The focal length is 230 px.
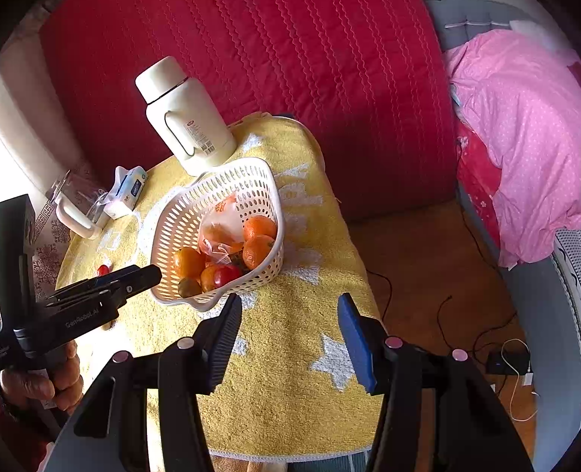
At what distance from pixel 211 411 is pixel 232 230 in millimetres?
205

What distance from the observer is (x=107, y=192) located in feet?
1.66

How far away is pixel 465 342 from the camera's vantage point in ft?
2.06

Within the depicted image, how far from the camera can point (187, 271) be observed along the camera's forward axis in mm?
238

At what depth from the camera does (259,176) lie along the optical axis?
10.72 inches

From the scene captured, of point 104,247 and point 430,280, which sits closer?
point 104,247

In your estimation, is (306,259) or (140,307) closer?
(306,259)

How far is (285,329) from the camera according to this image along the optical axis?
216 millimetres

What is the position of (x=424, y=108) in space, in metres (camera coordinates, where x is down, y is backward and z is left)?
(-0.524, -0.726, -0.548)

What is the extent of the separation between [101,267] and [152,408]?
315 millimetres

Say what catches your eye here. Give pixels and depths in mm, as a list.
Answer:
- deep red quilted cloth [290, 70]: 691 mm

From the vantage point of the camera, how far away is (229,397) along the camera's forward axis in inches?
7.34

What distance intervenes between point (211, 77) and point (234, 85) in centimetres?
10.3

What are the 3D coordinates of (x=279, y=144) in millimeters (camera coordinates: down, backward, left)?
(-169, -406, 21)

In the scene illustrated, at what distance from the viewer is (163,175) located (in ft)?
1.61

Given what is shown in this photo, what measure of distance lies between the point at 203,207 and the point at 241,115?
0.67 metres

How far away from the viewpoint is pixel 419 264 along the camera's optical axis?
0.88m

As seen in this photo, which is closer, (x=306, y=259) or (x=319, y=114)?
(x=306, y=259)
